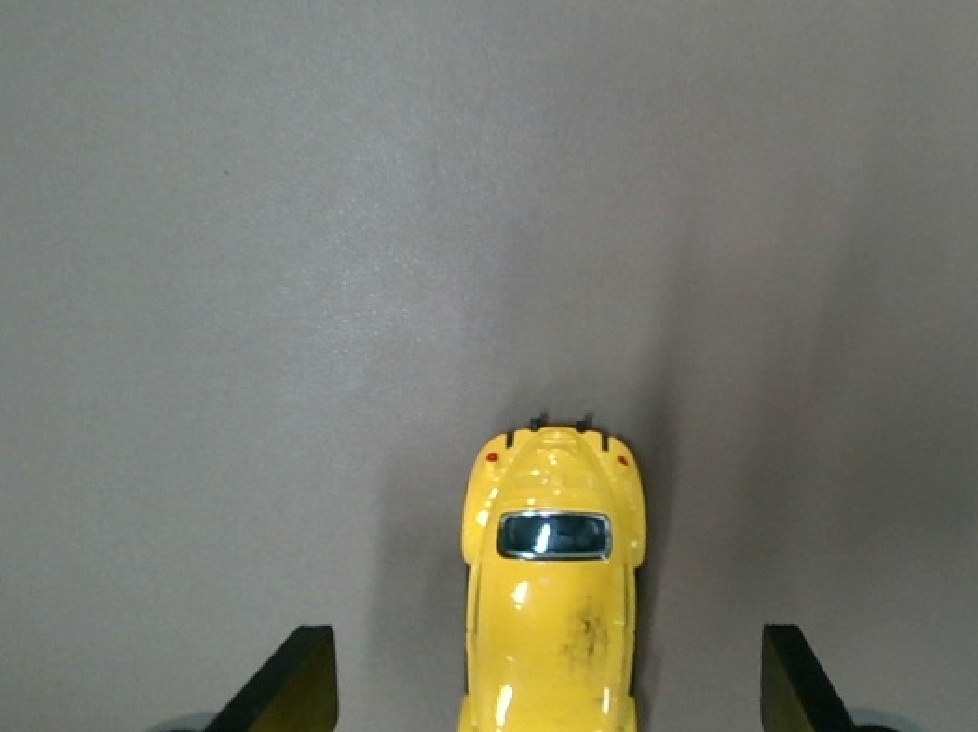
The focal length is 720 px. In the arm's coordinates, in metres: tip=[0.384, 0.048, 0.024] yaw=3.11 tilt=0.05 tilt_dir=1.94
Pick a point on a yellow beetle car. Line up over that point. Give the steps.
Yellow beetle car: pixel (548, 647)
Where the gripper would land: (551, 638)
Gap right in the image ≈ 0.000 m
Gap up in the image ≈ 0.002 m
Image right, in the arm's axes = (cos(yaw), sin(yaw)) = (cos(3.11), sin(3.11)) = (-1.000, 0.032)
Image up, in the arm's axes = (-sin(yaw), cos(yaw)) = (-0.032, -1.000)
Move = gap right × image right + gap up × image up = 0.000 × (-1.000, 0.032) + 0.002 × (-0.032, -1.000) = (0.000, -0.002) m
Target = tip + move = (0.384, 0.048) + (0.000, -0.002) = (0.384, 0.046) m
Length of the move = √(0.000² + (-0.002)²) = 0.002 m
Lined up to begin with (within 0.02 m)? 0.002 < 0.02, so yes
